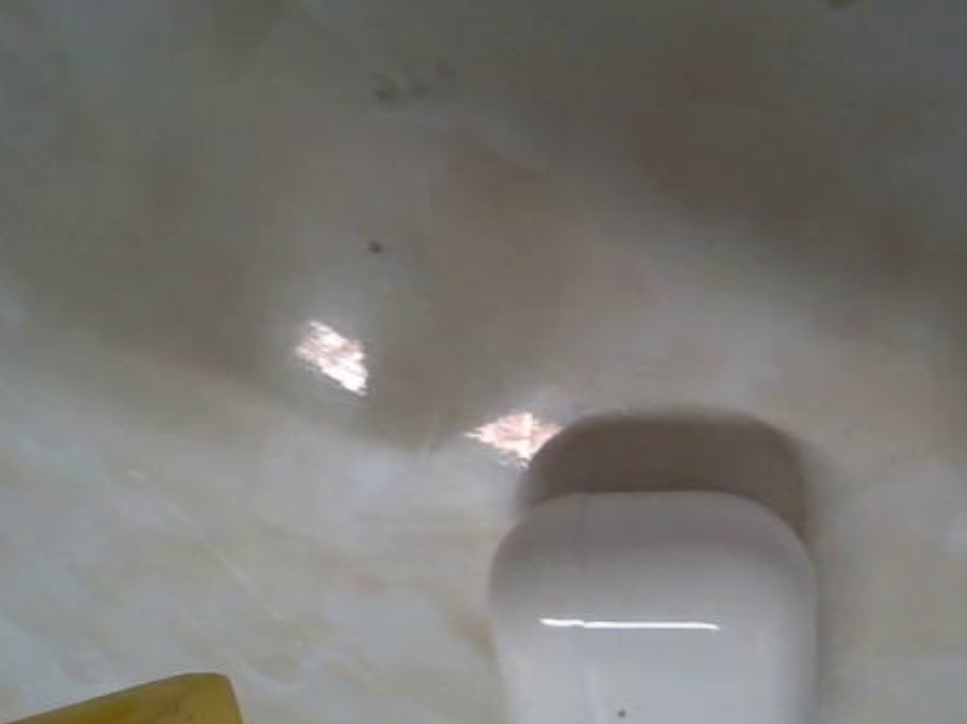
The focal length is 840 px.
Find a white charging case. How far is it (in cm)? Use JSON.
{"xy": [654, 614], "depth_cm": 10.7}
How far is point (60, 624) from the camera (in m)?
0.143
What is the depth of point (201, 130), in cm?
10.5
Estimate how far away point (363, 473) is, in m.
0.124
